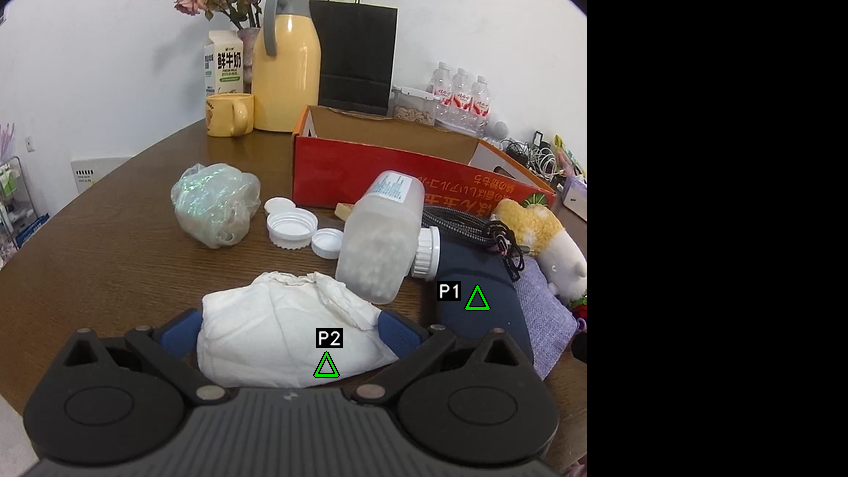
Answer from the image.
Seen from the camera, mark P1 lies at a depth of 5.4 inches.
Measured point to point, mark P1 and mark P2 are 4.0 inches apart.
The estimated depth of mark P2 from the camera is 4.8 inches.
